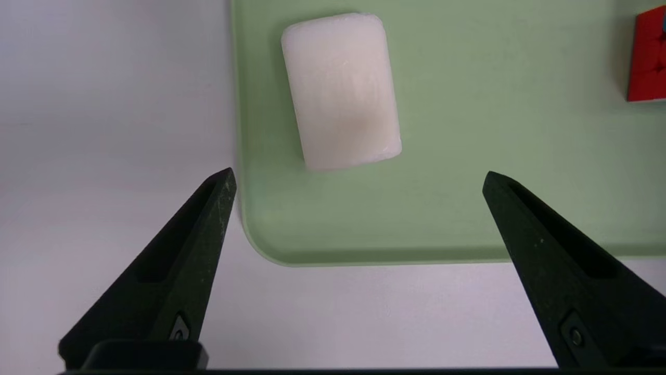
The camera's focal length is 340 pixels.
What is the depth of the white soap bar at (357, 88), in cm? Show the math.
Actual size ~ 5.9 cm
Endpoints: (292, 101), (393, 81)
Apparent size = sqrt((393 - 292)**2 + (101 - 81)**2) = 103 px
Depth = focal length * actual size / apparent size = 340 * 5.9 / 103 = 19.5 cm
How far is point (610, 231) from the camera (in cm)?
24.2
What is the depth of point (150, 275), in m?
0.077
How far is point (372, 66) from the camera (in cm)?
19.1
